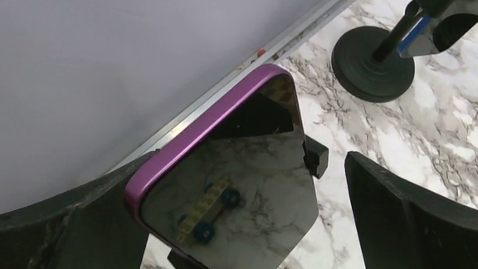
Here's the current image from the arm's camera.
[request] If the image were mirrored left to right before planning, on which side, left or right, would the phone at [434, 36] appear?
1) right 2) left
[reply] 2
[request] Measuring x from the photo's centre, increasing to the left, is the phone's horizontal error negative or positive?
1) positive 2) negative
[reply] 2
